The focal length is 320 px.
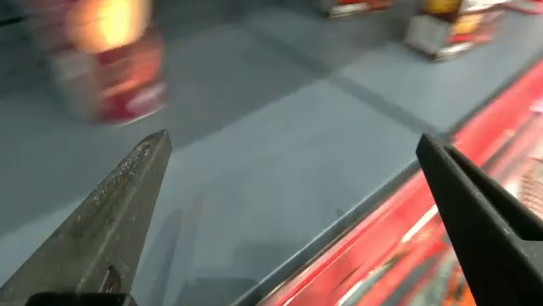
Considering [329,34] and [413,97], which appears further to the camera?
[329,34]

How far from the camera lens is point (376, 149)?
0.803 ft

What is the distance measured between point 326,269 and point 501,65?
11.97 inches

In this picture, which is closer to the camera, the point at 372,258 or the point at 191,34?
the point at 372,258

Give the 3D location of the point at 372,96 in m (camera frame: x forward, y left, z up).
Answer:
(0.291, -0.092, 0.050)

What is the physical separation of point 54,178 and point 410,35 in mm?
353

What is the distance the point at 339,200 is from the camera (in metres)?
0.211

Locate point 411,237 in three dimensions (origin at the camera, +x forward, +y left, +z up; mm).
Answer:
(214, -94, -57)

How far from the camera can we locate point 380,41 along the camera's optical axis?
1.182ft

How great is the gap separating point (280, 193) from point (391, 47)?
0.236m

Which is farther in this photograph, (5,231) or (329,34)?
(329,34)

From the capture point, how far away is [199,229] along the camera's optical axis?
0.192 meters

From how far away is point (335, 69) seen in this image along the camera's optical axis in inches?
12.52

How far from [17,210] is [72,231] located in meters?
0.163

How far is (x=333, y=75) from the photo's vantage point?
1.022 ft

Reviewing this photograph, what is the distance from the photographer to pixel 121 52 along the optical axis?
222 mm

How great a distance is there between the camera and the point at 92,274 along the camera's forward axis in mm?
70

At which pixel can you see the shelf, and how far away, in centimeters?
[280, 98], 28.3 centimeters
